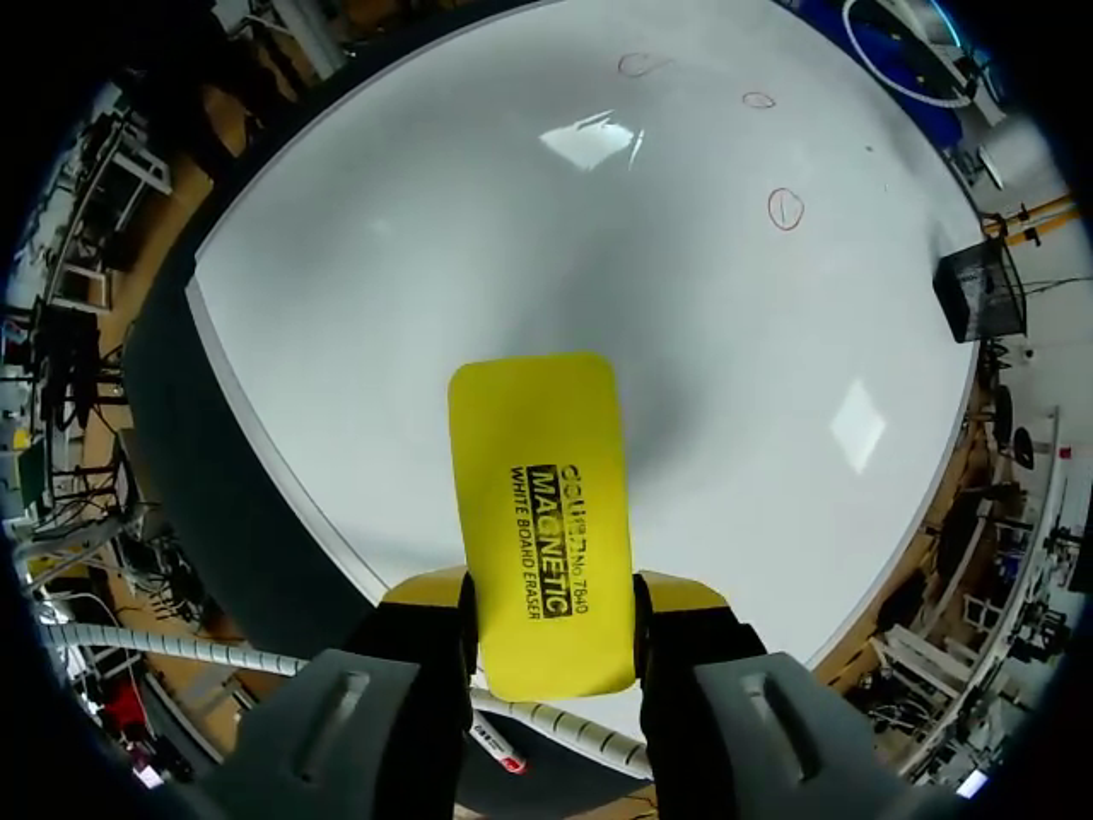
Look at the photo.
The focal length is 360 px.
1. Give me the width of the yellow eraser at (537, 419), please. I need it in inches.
About 1.8 in.
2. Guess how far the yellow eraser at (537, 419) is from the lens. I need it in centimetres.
About 9.7 cm.
